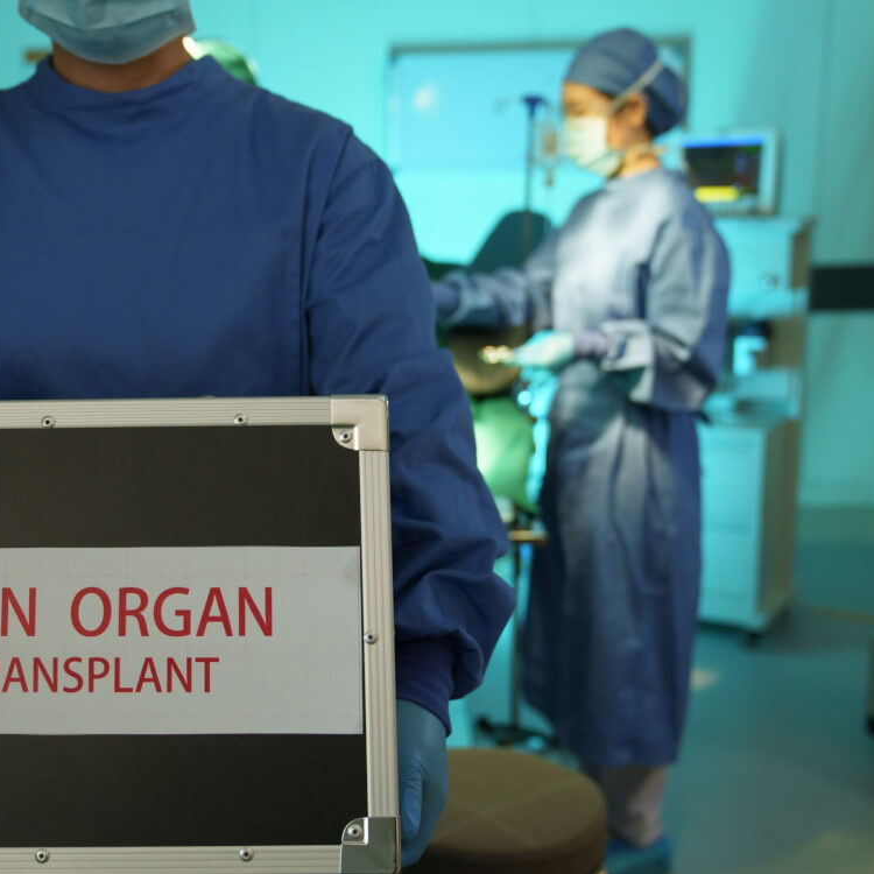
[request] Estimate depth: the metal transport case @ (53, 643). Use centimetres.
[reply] Roughly 141.9 cm
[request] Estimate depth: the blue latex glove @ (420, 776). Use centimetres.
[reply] Roughly 147.0 cm
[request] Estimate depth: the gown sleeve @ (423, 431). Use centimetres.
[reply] Roughly 154.7 cm
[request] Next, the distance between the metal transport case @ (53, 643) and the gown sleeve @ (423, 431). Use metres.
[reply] Roughly 0.361 m
